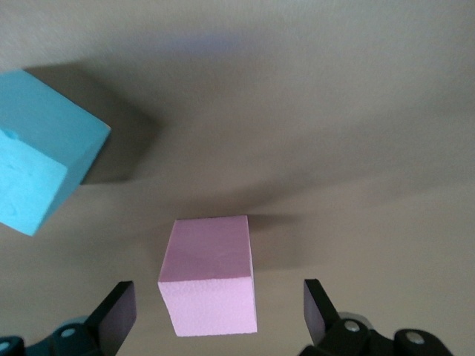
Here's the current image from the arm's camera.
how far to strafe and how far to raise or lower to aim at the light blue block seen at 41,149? Needs 8.8 cm to the left and 7.7 cm up to point at the light blue block seen at 41,149.
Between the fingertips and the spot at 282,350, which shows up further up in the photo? In the photo, the fingertips appear further up.
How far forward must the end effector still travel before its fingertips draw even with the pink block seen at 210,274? 1.5 cm along the approach axis.
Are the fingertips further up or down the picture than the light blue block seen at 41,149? In the picture, the fingertips appear further down.
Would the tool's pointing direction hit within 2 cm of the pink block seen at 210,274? Yep.
